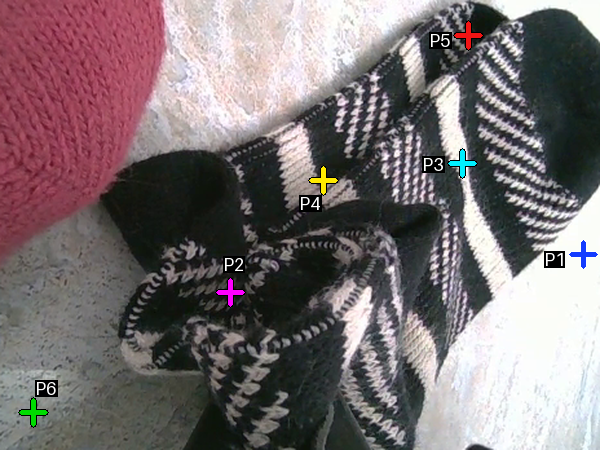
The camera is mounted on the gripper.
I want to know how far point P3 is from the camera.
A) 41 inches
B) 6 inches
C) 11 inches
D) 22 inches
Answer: B)
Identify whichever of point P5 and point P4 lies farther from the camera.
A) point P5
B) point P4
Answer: A)
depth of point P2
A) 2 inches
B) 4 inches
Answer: B)
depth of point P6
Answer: 3 inches
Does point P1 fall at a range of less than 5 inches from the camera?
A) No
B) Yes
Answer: A)
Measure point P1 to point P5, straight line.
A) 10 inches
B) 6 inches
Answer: B)
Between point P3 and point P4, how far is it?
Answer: 2 inches
